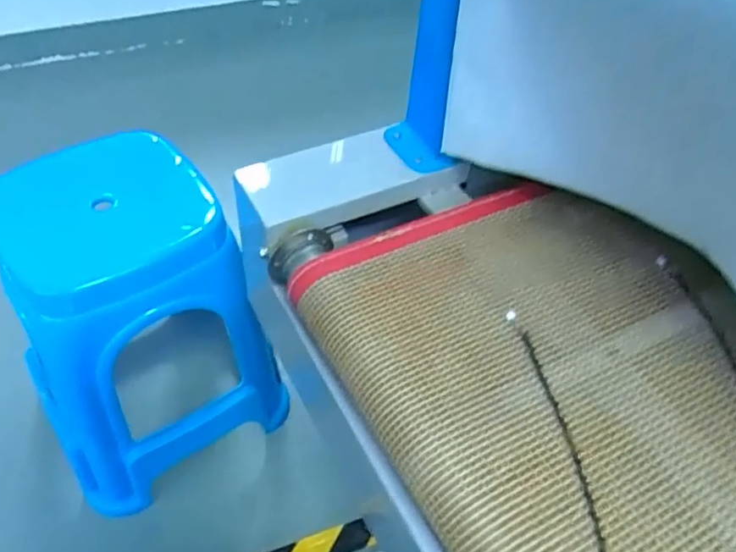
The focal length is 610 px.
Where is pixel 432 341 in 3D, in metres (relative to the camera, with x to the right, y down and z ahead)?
(0.048, 0.049, 0.465)

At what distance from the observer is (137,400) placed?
1.083m

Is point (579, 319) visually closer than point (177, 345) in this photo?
Yes

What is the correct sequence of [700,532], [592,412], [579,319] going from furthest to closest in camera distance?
[579,319], [592,412], [700,532]

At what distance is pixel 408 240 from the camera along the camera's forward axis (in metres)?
0.540

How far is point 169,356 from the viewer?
105.6 cm

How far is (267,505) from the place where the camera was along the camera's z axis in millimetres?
1043

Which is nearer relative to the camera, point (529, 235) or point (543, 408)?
point (543, 408)

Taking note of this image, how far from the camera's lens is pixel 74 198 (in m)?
0.773

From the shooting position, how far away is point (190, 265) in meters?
0.747

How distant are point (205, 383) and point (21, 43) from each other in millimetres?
1289

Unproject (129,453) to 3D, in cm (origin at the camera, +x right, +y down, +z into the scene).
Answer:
(-34.2, 25.4, 85.3)

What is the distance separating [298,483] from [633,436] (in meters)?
0.720

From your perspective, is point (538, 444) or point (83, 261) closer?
point (538, 444)

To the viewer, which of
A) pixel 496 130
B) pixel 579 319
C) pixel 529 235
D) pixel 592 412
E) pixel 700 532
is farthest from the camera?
pixel 496 130

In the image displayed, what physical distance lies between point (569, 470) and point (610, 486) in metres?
0.026

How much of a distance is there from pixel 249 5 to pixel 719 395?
6.075ft

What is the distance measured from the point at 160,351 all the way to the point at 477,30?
76.9 centimetres

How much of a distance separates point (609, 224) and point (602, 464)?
0.776 feet

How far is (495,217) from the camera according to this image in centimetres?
56.8

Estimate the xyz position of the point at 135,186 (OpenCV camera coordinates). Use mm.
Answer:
(-307, -118, 787)

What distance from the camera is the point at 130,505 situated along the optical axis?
0.908 meters

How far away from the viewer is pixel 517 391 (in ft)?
1.472
